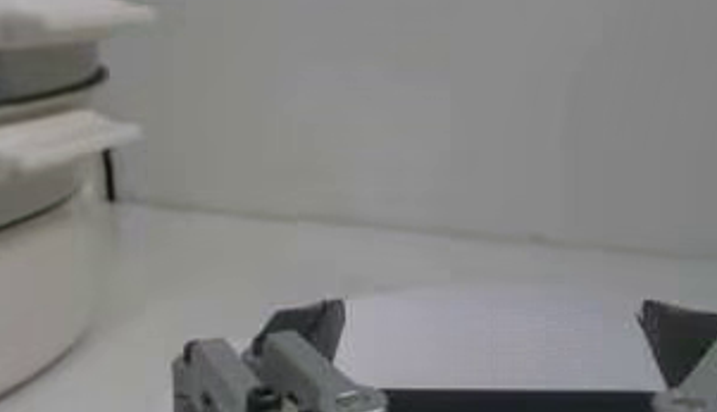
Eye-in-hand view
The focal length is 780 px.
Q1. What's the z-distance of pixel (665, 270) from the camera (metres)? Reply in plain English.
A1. The camera is separated from pixel (665, 270) by 0.562 metres.

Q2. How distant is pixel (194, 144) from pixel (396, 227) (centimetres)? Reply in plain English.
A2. Measured point to point, pixel (396, 227) and pixel (194, 144) are 18.9 centimetres apart.

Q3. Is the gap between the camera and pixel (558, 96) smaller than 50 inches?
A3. yes

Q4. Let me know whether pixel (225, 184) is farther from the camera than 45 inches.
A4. no

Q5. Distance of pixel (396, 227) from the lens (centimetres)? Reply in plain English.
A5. Measured from the camera, pixel (396, 227) is 64.8 centimetres away.

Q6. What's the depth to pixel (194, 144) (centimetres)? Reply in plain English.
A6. Pixel (194, 144) sits 68.7 centimetres from the camera.

